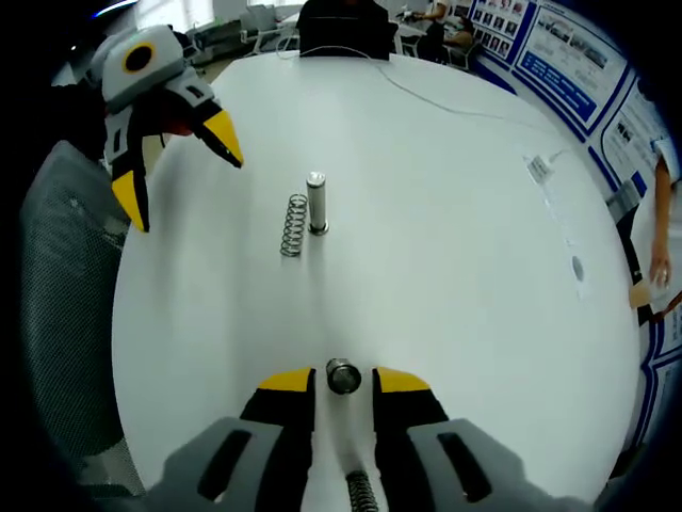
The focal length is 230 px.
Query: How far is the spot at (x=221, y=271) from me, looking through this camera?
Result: I'd say 161 mm.
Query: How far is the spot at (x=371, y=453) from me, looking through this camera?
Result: I'd say 118 mm.
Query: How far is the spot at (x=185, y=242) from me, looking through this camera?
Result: I'd say 168 mm.
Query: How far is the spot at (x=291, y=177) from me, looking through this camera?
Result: I'd say 201 mm.
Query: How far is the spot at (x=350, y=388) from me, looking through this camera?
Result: I'd say 104 mm.
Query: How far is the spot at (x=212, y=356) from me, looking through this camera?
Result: I'd say 136 mm.
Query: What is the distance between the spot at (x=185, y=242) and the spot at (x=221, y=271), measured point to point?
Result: Roughly 53 mm in a straight line.
